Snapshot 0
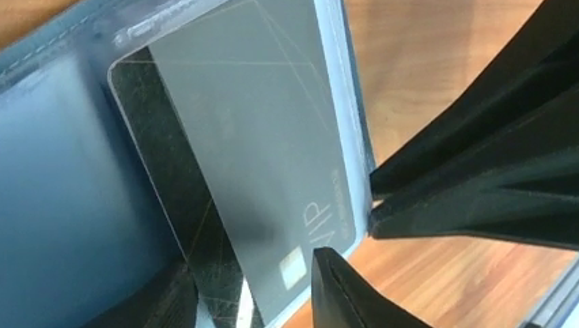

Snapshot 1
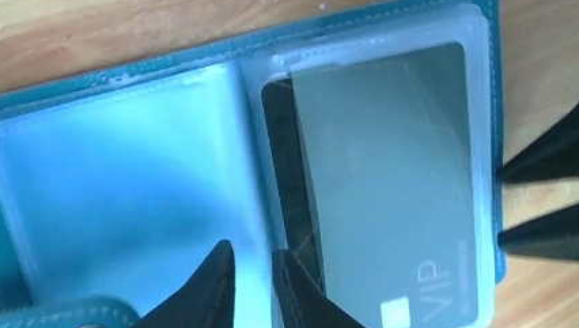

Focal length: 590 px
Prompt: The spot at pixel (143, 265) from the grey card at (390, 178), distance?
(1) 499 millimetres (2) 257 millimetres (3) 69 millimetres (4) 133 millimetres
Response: 3

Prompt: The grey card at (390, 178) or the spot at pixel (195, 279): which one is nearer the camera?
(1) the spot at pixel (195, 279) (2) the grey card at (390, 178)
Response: 1

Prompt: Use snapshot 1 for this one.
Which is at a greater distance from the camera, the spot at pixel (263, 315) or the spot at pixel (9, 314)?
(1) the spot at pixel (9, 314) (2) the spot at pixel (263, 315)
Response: 2

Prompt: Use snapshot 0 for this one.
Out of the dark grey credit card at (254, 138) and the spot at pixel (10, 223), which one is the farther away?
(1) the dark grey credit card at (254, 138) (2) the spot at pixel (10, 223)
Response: 1

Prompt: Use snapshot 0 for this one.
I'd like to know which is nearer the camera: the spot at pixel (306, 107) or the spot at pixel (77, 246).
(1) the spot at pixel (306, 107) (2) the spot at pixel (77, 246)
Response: 2

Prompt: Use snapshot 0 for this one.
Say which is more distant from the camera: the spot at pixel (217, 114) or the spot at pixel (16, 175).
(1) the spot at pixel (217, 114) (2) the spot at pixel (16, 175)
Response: 1

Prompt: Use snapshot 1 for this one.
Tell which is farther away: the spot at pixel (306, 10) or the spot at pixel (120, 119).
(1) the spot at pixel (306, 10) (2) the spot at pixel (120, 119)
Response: 1

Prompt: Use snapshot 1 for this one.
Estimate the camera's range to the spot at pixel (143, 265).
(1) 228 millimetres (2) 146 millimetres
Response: 2

